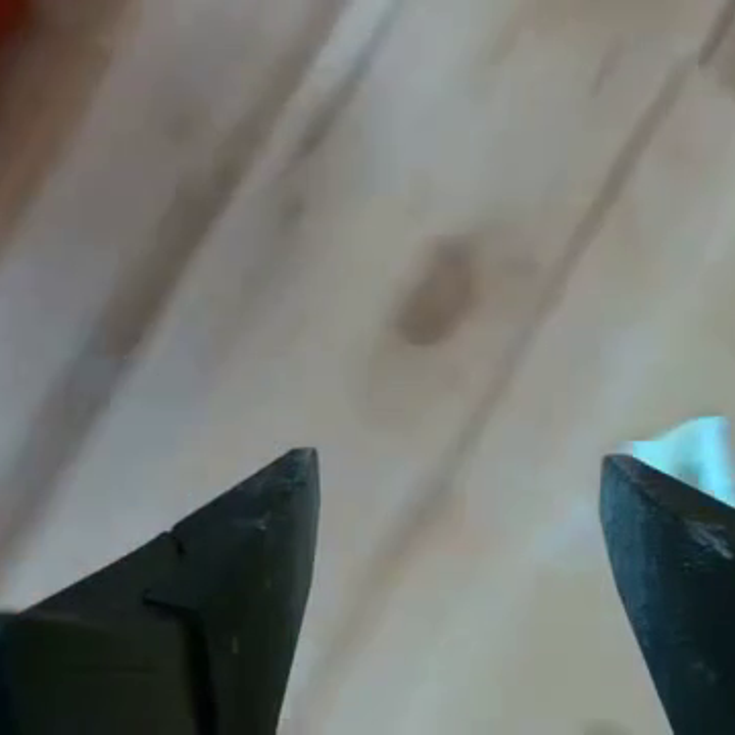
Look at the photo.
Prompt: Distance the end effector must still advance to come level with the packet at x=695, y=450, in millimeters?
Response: roughly 94 mm

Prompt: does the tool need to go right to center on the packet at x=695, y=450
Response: yes

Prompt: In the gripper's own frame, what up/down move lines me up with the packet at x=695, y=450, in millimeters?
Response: 39 mm down

